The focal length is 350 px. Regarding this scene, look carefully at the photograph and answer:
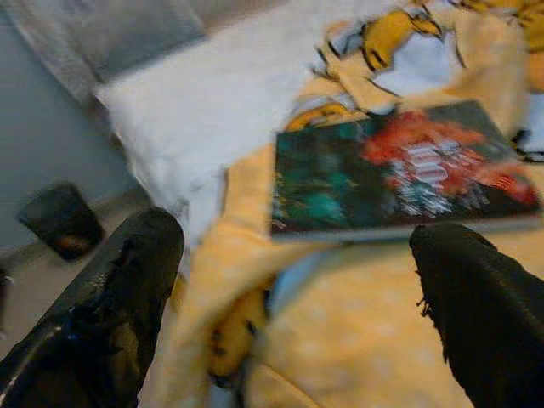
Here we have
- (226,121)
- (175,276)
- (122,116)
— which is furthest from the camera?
(122,116)

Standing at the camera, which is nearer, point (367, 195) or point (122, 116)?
point (367, 195)

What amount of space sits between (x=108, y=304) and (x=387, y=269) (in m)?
0.20

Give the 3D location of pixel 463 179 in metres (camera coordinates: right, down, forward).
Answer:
(0.140, -0.016, 0.251)

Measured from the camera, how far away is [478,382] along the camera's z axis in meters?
0.07

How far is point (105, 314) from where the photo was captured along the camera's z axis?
0.06 meters

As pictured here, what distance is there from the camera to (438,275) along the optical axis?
89mm

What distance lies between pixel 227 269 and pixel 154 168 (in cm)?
41.8

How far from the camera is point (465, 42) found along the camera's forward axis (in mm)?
369

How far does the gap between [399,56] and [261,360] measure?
0.38 meters

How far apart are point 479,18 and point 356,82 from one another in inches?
5.48

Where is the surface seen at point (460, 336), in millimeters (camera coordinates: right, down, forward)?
(43, 31, 79)

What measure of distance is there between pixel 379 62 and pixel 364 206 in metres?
0.27

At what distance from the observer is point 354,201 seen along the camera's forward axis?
0.26m

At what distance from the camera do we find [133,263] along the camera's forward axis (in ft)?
0.23

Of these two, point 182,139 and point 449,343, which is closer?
point 449,343

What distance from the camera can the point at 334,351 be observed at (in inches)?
8.40

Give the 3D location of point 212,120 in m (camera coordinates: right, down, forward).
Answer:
(-0.107, -0.143, 0.608)

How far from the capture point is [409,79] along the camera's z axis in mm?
397

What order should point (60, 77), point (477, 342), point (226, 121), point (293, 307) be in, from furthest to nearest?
point (60, 77) > point (226, 121) > point (293, 307) > point (477, 342)

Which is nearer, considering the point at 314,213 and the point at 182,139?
the point at 314,213

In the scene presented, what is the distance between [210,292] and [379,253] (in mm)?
124

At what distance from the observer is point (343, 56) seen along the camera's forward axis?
470 millimetres
